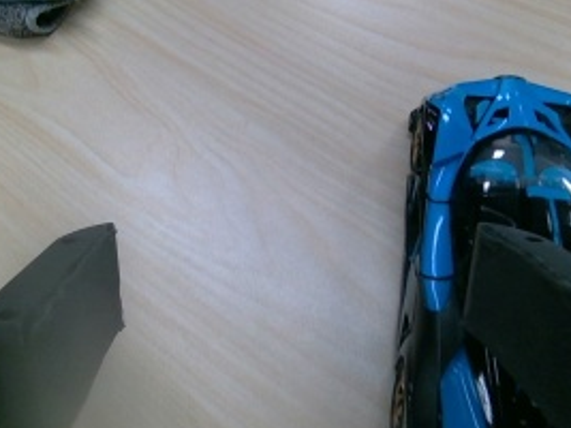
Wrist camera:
less depth (point [281, 369] vs point [415, 97])	Point [281, 369]
3D dist the car at [539, 165] to point [225, 131]	11 cm
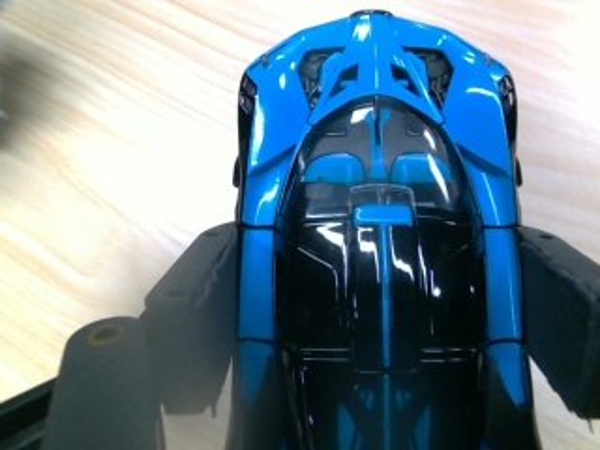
less depth (point [160, 75] vs point [484, 68])	Point [484, 68]
3D dist the blue toy car at [375, 233] to point [74, 128]	18 cm
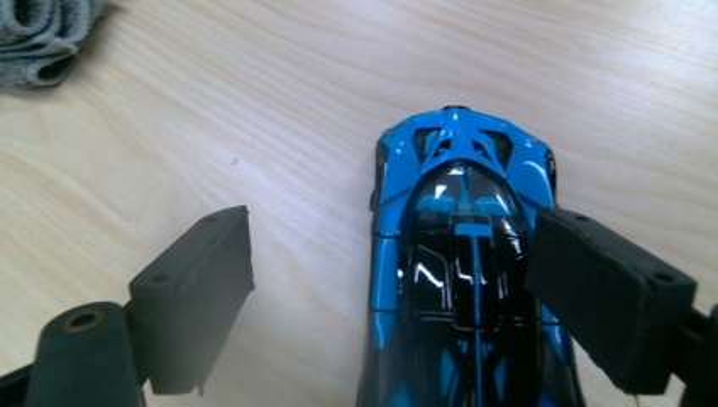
less depth (the toy car at [461, 255] vs point [354, 267])	The toy car at [461, 255]
3D dist the toy car at [461, 255] to point [322, 387]	7 cm
